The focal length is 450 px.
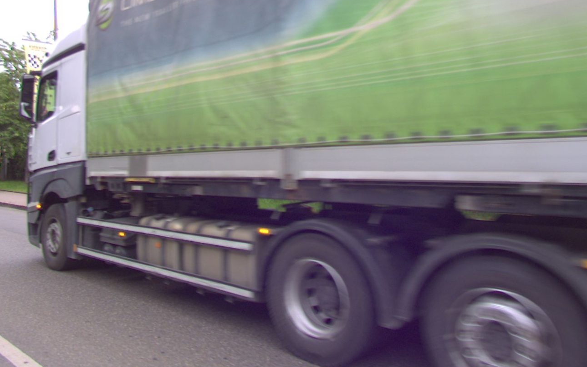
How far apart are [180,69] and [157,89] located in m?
0.45

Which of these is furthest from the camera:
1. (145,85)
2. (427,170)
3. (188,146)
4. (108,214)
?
(108,214)

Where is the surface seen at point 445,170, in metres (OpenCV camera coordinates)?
(0.91, -0.07, 2.73)

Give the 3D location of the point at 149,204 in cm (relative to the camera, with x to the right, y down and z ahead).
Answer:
(-197, 27, 624)

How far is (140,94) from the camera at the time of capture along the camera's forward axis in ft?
16.2

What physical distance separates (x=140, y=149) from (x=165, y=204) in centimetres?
105

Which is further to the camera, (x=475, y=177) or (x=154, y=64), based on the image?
(x=154, y=64)

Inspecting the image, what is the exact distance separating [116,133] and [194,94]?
166cm

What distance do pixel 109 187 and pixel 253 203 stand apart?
225 cm

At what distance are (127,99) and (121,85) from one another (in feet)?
0.59

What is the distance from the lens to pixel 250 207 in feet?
15.8

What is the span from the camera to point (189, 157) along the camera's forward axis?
446cm

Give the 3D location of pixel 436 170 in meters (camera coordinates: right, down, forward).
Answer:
(0.87, -0.08, 2.76)

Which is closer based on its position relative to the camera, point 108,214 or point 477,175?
point 477,175

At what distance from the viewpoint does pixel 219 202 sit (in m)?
5.37

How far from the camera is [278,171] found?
370cm

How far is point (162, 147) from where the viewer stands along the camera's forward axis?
4821 millimetres

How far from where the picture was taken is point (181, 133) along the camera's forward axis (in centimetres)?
453

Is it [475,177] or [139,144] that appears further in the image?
[139,144]

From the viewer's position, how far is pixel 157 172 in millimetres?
4956

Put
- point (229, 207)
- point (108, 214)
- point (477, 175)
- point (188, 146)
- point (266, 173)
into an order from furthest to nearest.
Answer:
point (108, 214), point (229, 207), point (188, 146), point (266, 173), point (477, 175)

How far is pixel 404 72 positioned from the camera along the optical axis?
298 centimetres

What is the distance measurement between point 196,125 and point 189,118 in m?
0.13
